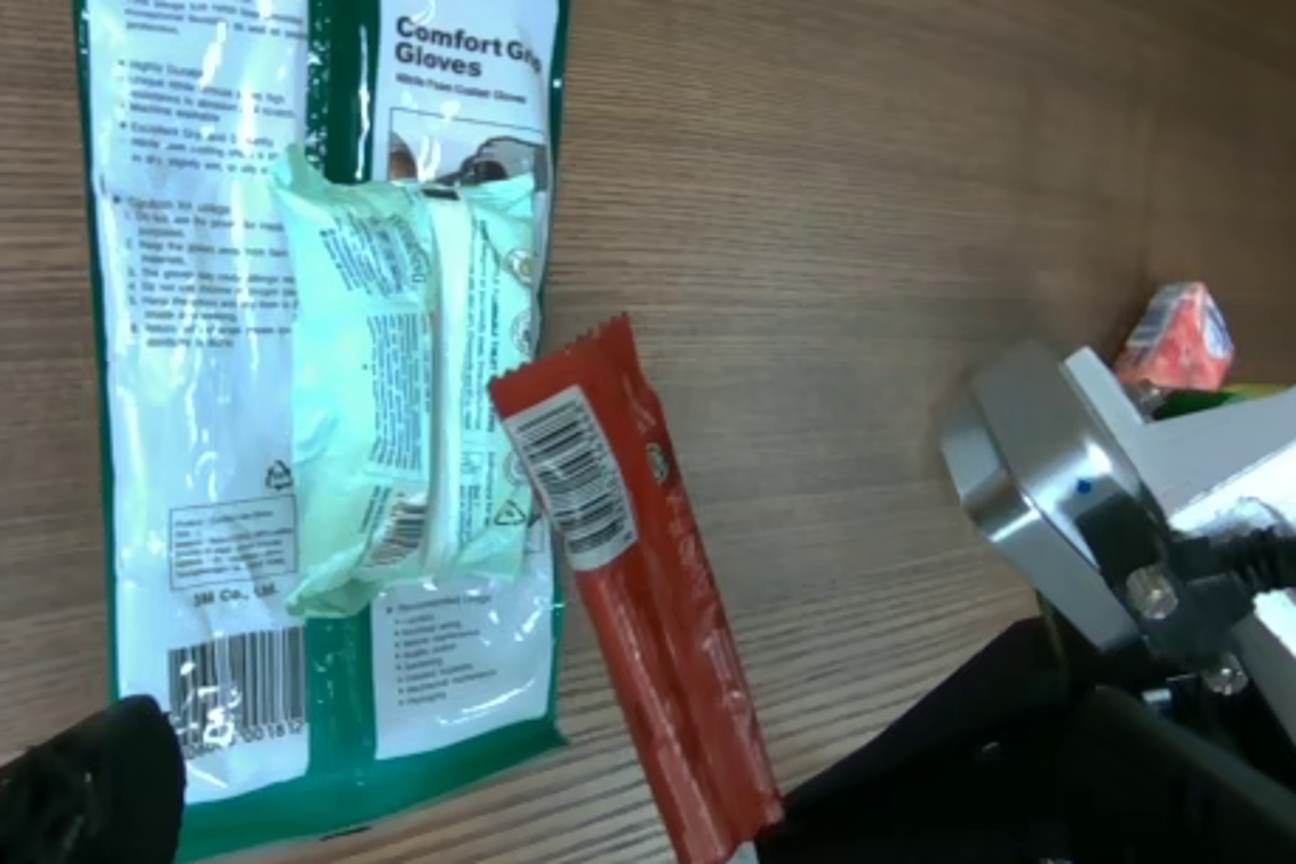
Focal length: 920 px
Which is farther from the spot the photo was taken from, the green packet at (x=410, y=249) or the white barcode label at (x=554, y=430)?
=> the green packet
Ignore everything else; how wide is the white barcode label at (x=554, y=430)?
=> 1.5cm
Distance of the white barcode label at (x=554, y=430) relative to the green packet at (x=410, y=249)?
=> 8.5cm
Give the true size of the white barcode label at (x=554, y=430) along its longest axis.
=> 3.2cm
